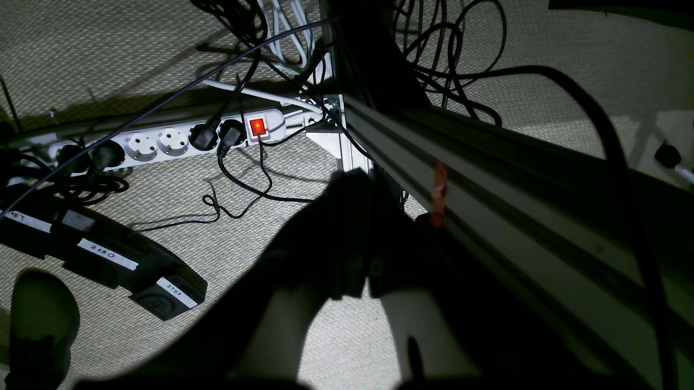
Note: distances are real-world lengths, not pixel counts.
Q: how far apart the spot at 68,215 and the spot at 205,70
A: 33.2 cm
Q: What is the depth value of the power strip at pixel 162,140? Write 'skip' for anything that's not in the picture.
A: 44.8 cm
